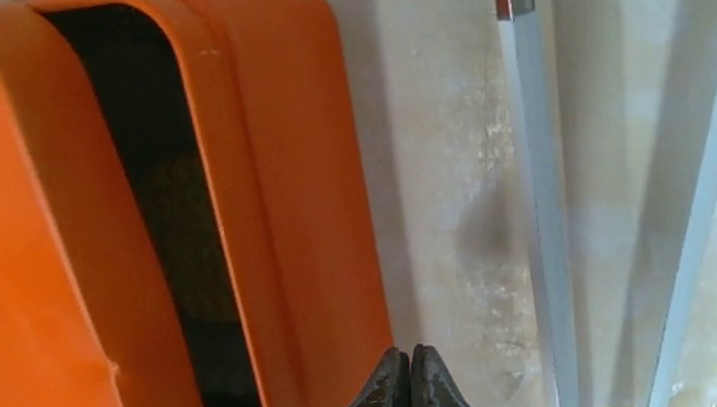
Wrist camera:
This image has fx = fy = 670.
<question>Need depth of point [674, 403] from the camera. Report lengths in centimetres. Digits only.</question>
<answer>16.6</answer>
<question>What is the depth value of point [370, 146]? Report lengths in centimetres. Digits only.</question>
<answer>17.6</answer>
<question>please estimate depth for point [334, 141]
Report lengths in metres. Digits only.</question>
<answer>0.163</answer>
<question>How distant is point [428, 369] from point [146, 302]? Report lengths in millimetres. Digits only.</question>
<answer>54</answer>
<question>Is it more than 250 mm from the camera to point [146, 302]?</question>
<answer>No</answer>
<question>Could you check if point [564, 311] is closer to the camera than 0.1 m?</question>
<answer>No</answer>
